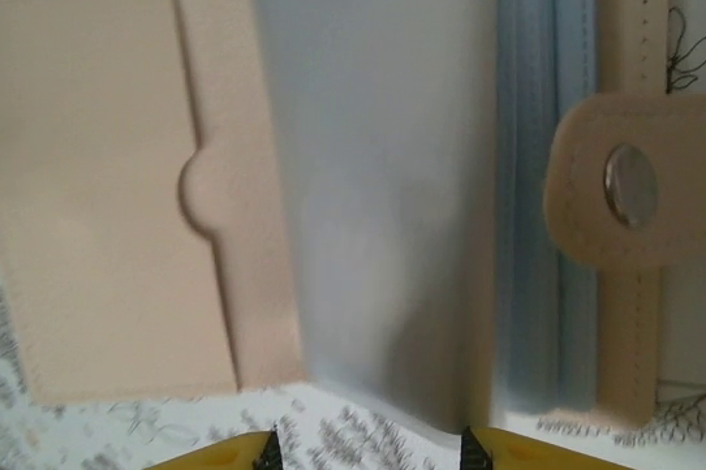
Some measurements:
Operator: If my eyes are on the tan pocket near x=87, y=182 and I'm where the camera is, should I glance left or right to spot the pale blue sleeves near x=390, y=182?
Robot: right
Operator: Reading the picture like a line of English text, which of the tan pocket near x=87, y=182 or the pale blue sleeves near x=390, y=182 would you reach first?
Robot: the tan pocket
